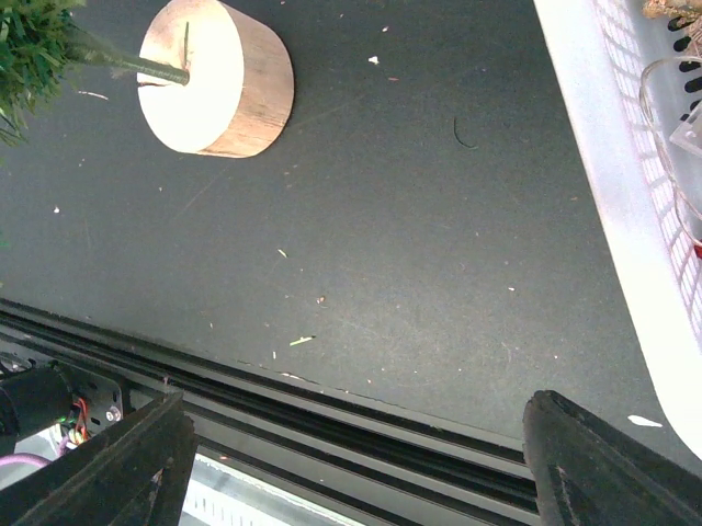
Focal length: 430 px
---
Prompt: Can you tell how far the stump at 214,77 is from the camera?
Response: 0.254 metres

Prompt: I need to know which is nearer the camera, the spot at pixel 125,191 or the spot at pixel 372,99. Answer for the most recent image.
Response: the spot at pixel 372,99

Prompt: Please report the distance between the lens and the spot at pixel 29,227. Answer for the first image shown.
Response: 0.468 metres

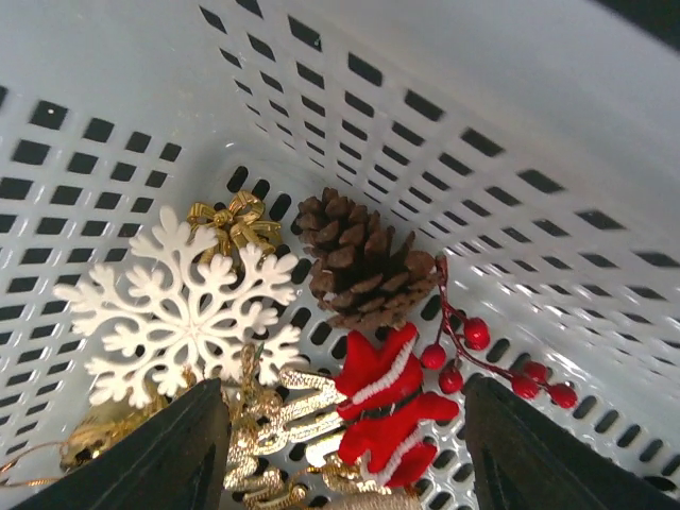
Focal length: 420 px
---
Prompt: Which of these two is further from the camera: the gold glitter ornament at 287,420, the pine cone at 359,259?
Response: the gold glitter ornament

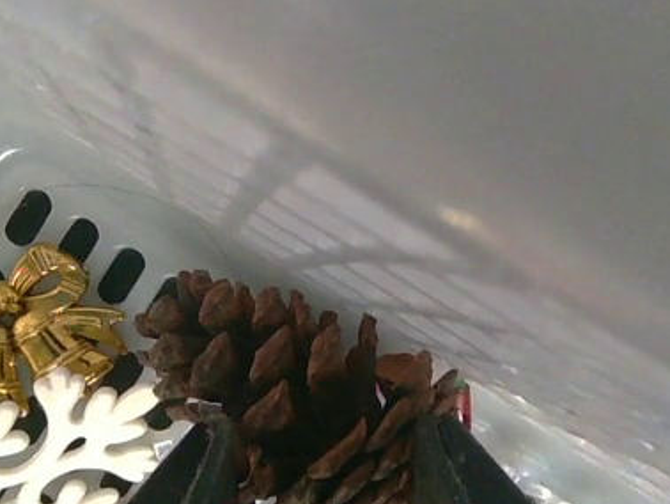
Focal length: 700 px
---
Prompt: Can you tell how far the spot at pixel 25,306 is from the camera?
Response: 0.118 metres

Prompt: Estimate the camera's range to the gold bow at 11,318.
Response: 0.118 metres

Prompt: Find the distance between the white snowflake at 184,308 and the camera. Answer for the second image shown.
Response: 0.143 metres

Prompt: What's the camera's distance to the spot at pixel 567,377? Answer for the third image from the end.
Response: 0.239 metres

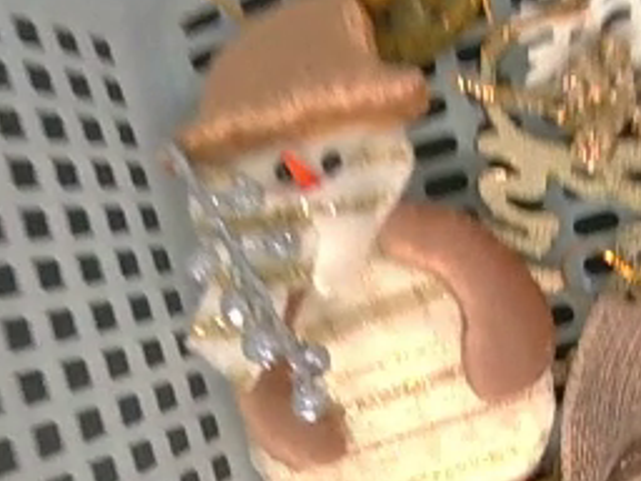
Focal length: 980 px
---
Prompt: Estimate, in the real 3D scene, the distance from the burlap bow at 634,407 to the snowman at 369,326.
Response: 0.064 metres

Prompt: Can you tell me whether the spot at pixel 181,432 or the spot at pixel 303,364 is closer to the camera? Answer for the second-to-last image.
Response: the spot at pixel 303,364

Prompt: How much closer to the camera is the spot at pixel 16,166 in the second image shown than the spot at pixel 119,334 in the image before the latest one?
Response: 0.024 metres

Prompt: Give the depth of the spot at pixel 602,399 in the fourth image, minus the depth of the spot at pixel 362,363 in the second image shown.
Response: 0.080 metres

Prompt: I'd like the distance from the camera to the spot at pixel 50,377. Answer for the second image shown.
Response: 0.154 metres

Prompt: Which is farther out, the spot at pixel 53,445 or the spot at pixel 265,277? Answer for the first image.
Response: the spot at pixel 53,445

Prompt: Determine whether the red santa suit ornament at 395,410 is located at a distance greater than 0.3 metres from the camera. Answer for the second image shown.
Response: no

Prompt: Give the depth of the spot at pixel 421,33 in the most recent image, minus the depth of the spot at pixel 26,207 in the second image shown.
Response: 0.127 metres

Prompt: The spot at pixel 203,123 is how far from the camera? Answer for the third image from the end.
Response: 0.131 metres

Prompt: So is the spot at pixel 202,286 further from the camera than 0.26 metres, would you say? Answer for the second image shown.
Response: no

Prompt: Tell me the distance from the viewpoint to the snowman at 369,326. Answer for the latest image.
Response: 0.227 metres

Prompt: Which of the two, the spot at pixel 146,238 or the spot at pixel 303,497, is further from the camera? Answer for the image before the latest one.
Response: the spot at pixel 146,238

